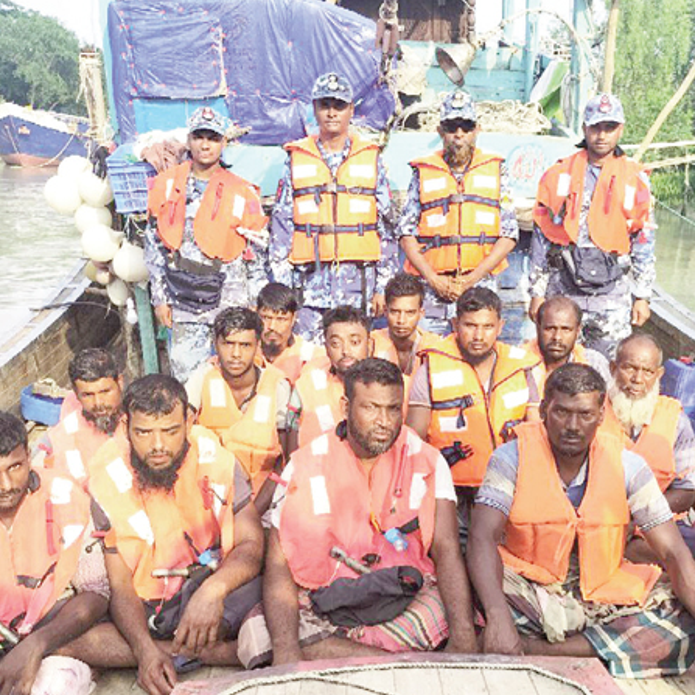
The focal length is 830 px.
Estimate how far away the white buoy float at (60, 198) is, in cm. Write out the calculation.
Endpoints: (62, 175), (62, 214)
Physical size ≈ 26.5 cm
Size in the image = 214 − 175 = 39 px
Depth = focal length × physical size ÷ size in the image = 830 × 26.5 ÷ 39 = 564.0 cm
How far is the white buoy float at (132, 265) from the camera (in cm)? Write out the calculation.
Endpoints: (127, 241), (127, 282)
Physical size ≈ 28.3 cm
Size in the image = 282 − 241 = 41 px
Depth = focal length × physical size ÷ size in the image = 830 × 28.3 ÷ 41 = 572.9 cm
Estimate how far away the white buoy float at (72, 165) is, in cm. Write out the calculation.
Endpoints: (58, 166), (91, 166)
Physical size ≈ 23.2 cm
Size in the image = 91 − 58 = 33 px
Depth = focal length × physical size ÷ size in the image = 830 × 23.2 ÷ 33 = 583.5 cm
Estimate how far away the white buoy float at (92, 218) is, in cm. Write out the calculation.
Endpoints: (74, 218), (112, 218)
Physical size ≈ 26.6 cm
Size in the image = 112 − 74 = 38 px
Depth = focal length × physical size ÷ size in the image = 830 × 26.6 ÷ 38 = 581.0 cm
